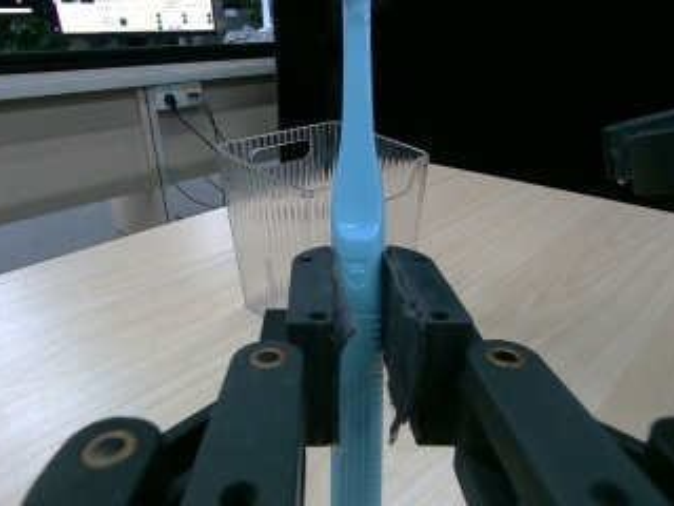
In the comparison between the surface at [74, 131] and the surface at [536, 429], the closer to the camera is the surface at [536, 429].
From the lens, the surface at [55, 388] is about 25.3 cm away.
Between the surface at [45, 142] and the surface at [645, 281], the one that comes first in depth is the surface at [645, 281].
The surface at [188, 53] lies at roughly 108.2 cm from the camera.
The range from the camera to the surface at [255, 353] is 6.9 cm.
